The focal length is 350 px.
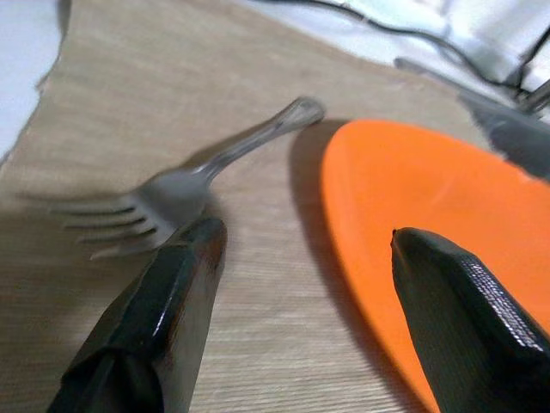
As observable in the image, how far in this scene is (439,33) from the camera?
0.430m

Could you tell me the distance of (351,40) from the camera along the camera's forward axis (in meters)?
0.339

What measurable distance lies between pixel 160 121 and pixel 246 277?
8.3 cm

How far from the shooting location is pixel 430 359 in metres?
0.078

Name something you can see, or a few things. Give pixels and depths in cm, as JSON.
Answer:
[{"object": "silver fork", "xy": [173, 185], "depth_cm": 14.2}]

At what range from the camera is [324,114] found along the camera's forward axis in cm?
22.3

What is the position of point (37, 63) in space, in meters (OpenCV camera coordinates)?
(-0.108, -0.065, 0.154)

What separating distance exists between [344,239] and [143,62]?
13.4 centimetres

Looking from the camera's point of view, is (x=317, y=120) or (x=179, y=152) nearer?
(x=179, y=152)

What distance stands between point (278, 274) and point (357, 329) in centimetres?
4.0

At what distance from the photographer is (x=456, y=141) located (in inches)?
10.43

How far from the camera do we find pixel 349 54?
0.303 metres

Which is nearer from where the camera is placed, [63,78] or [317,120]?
[63,78]

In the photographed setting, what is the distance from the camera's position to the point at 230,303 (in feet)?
0.409

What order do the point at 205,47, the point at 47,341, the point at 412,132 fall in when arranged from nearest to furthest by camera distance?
the point at 47,341 → the point at 205,47 → the point at 412,132

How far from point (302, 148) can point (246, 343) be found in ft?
0.370

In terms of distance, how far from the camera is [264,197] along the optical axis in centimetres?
16.2

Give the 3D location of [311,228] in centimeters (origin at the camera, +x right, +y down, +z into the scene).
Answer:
(1.5, 0.9, 16.3)
